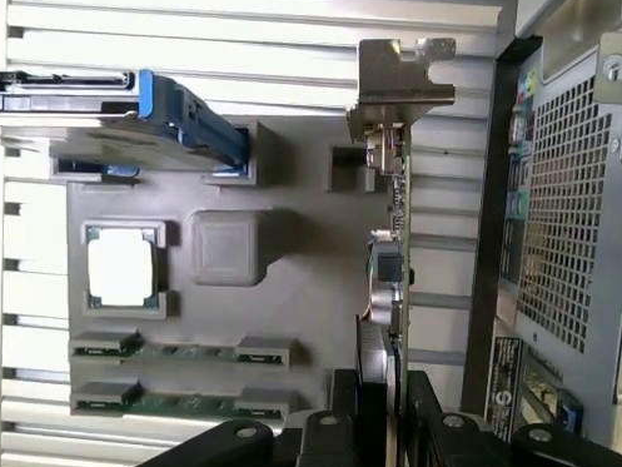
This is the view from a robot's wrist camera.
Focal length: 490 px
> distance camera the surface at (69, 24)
about 34.7 cm
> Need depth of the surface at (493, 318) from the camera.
about 30.6 cm
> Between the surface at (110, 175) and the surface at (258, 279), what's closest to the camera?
the surface at (258, 279)
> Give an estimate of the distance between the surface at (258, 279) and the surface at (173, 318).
about 17.0 cm
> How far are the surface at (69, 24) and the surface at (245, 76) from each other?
about 12.7 cm
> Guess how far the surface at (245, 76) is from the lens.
about 33.5 cm
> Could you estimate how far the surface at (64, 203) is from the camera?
about 35.2 cm
